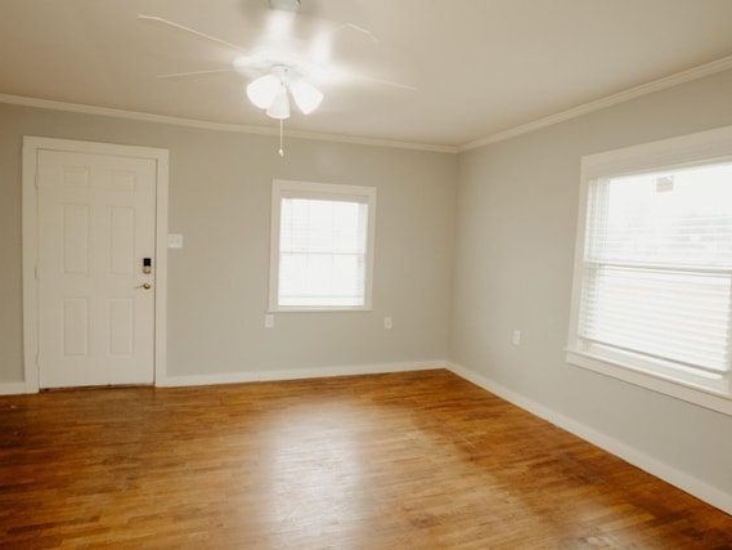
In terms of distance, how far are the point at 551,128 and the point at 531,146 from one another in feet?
0.80

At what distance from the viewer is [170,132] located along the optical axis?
4139 mm

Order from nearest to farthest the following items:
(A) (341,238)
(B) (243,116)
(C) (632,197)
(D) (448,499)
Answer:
(D) (448,499) < (C) (632,197) < (B) (243,116) < (A) (341,238)

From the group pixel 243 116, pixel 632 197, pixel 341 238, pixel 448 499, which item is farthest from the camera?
pixel 341 238

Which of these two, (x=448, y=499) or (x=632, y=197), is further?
(x=632, y=197)

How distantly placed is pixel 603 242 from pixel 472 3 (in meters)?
1.98

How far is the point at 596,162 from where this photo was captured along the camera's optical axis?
3.21m

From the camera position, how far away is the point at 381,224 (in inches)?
189

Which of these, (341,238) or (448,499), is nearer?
(448,499)

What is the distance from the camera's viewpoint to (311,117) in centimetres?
395

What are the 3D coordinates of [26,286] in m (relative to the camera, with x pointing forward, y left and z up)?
(3.90, 2.79, -0.09)

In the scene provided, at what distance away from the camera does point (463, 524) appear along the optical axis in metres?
2.26

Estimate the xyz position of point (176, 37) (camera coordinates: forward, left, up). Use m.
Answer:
(2.47, 0.99, 1.25)

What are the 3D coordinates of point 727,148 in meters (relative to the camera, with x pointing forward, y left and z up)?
(2.41, -1.94, 0.68)

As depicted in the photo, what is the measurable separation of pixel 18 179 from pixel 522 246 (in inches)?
166

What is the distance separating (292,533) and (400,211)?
337cm

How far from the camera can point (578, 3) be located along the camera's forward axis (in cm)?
194

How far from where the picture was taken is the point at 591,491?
2.59 meters

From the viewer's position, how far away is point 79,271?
4034mm

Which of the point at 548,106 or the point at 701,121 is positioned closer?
the point at 701,121

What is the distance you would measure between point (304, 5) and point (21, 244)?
325 cm

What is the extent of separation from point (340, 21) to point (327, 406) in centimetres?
284

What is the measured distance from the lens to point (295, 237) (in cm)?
457
